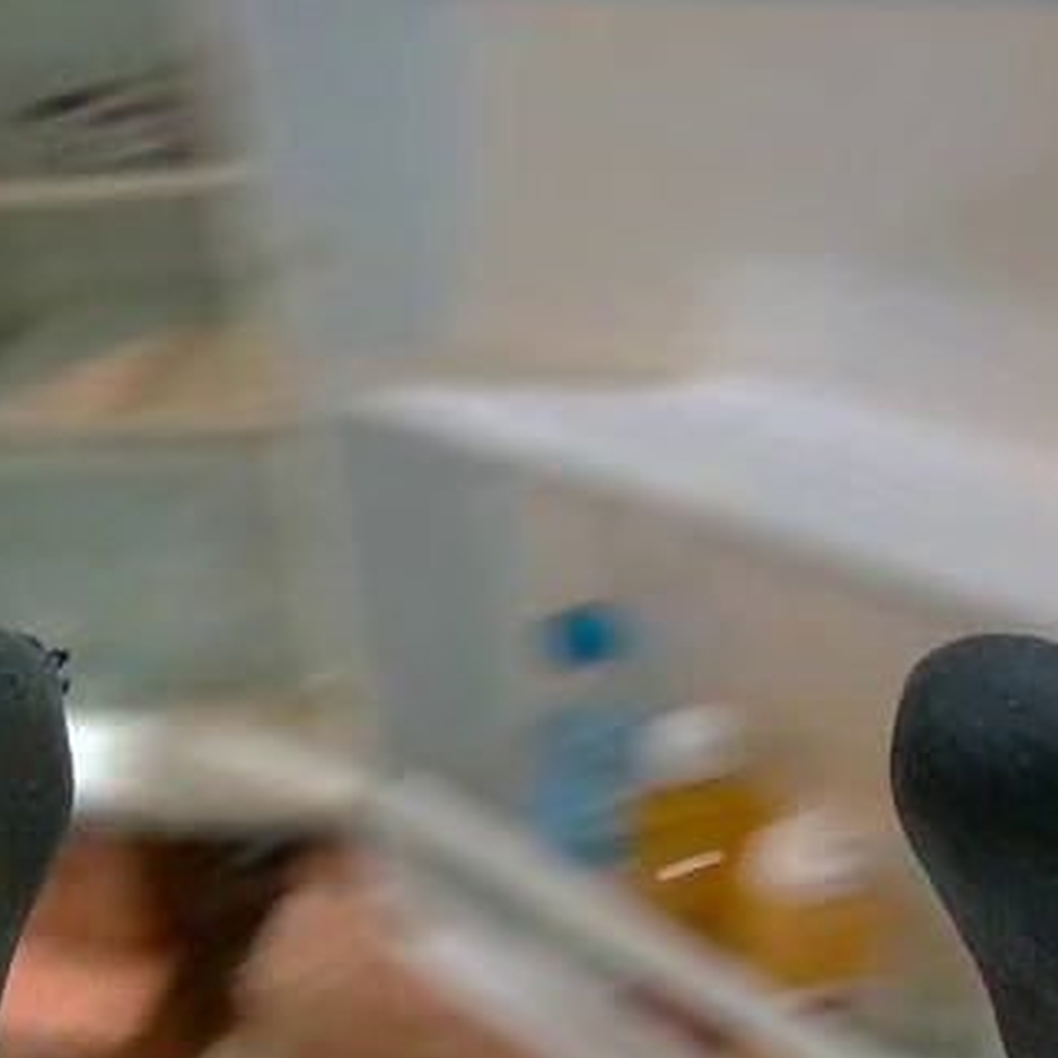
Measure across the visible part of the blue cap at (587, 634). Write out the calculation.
Real size ~ 3.7 cm
Endpoints: (543, 634), (625, 634)
Apparent size = 625 - 543 = 82 px
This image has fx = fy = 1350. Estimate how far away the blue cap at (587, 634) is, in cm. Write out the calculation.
Depth = focal length * real size / apparent size = 1350 * 3.7 / 82 = 60.9 cm
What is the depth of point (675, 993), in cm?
58.2
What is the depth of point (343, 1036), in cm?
85.7
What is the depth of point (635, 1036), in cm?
61.6
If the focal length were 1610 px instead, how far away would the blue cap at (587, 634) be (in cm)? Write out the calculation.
Depth = focal length * real size / apparent size = 1610 * 3.7 / 82 = 72.6 cm
